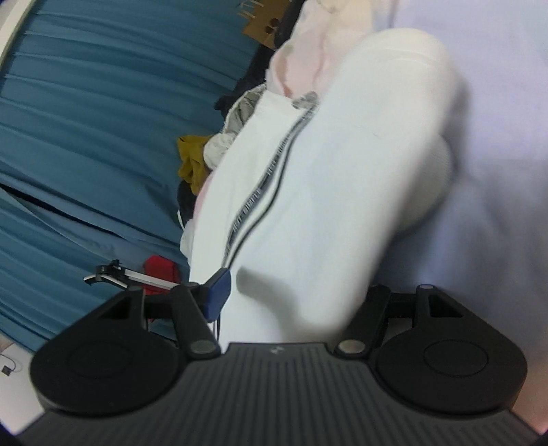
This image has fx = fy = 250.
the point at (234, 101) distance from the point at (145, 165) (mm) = 636
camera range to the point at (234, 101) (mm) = 1025
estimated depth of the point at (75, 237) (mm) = 1216
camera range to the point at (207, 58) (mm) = 1188
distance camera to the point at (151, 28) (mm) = 1019
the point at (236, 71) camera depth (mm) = 1262
